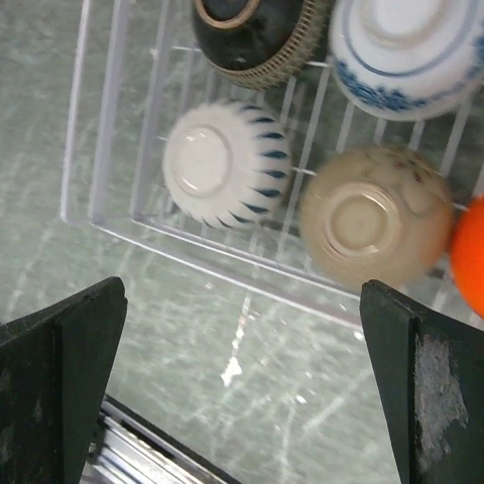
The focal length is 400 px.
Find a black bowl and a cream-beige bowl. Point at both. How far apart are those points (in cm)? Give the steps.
Black bowl: pixel (257, 42), depth ~ 28.6 cm
Cream-beige bowl: pixel (376, 209), depth ~ 24.6 cm
Gap across the image ~ 14.4 cm
Depth gap = 28.6 - 24.6 = 4.0 cm
Total distance = sqrt(gap across the image**2 + depth gap**2) = sqrt(14.4**2 + 4.0**2) = 14.9 cm
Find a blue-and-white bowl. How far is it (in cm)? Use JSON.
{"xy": [409, 59], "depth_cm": 23.9}
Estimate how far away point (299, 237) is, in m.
0.383
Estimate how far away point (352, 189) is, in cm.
25.2
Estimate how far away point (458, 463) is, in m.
0.079
